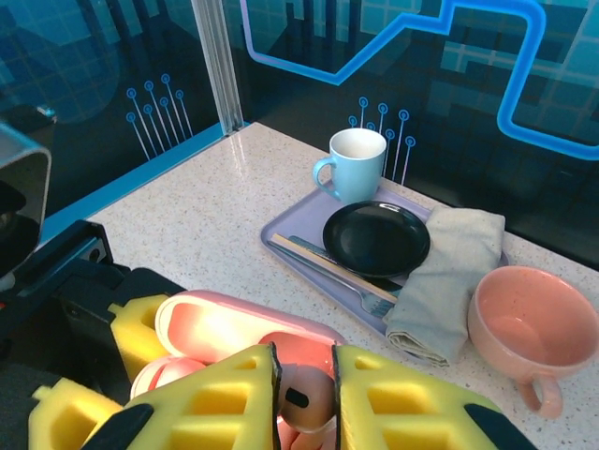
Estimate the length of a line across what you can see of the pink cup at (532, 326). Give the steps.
True span ≈ 12.1 cm
Edge pixels: (503, 374), (563, 279)
Span in pixels = √((563 − 503)² + (374 − 279)²) = 112 px
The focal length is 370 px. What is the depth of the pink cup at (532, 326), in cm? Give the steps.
Depth = focal length × true span / span in pixels = 370 × 12.1 / 112 = 40.0 cm
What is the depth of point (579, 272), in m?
0.488
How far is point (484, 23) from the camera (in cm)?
42.4
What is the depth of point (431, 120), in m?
0.536
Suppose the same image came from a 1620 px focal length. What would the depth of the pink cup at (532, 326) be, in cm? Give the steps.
Depth = focal length × true span / span in pixels = 1620 × 12.1 / 112 = 175.0 cm
